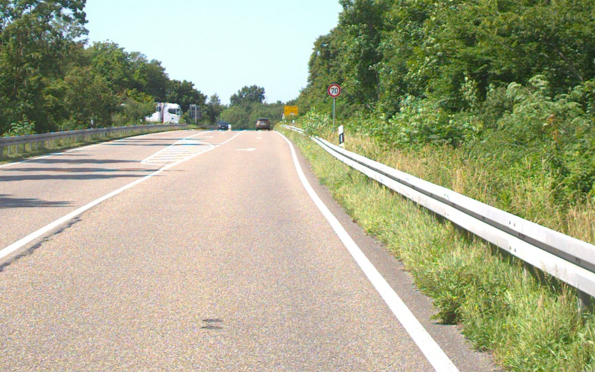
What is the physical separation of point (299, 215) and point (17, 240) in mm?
5954

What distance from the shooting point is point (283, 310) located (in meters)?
12.1

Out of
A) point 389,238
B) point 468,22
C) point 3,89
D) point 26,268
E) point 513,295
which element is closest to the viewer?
point 513,295

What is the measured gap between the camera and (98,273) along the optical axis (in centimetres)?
1464

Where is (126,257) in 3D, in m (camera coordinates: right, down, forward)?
(-1.82, 0.76, 16.26)

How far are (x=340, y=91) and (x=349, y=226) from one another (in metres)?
46.6

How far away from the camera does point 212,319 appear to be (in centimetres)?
1147

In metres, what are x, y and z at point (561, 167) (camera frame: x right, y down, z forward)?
(4.31, -0.31, 24.96)

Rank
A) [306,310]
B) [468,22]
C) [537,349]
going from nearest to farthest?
1. [537,349]
2. [306,310]
3. [468,22]

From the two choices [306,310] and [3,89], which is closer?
[306,310]

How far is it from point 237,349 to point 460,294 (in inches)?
76.7

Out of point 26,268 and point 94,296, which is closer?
point 94,296

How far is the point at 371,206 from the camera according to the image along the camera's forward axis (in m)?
22.5

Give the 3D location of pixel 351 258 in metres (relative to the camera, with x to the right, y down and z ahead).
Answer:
(0.58, 0.77, 16.46)

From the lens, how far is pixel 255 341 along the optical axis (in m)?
10.5

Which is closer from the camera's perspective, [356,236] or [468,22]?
[356,236]

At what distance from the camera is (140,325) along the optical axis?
1111 cm

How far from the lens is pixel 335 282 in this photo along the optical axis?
14135 millimetres

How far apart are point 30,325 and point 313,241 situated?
7710 mm

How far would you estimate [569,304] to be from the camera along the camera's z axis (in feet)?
31.1

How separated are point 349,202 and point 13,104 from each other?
55850mm

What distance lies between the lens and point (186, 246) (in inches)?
693

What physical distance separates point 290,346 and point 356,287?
3.59 metres
